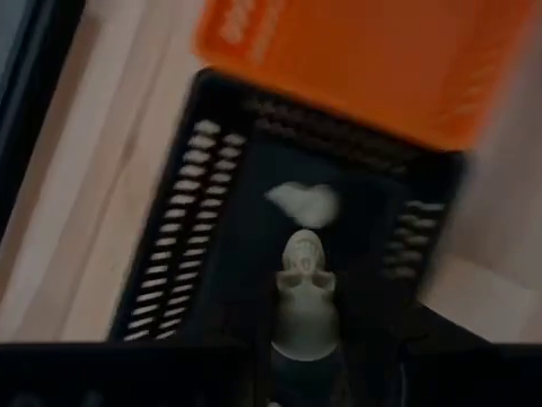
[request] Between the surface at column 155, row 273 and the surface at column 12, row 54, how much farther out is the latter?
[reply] 52 millimeters
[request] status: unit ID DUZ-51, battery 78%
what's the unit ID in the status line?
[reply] The unit ID is DUZ-51.
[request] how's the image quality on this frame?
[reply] It's dim and blurry, with visible smearing on the basket slots.
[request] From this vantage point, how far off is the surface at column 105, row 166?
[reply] 225 millimeters
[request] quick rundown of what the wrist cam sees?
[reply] A dark slotted basket sits on a light wood surface, with an orange one beside it at the top. A pale figure-like object is at the gripper, and a small whitish lump is visible beyond it over the basket. Dark gripper parts run along the bottom edge.
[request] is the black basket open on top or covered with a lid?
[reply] It's open on top, with no lid on it.
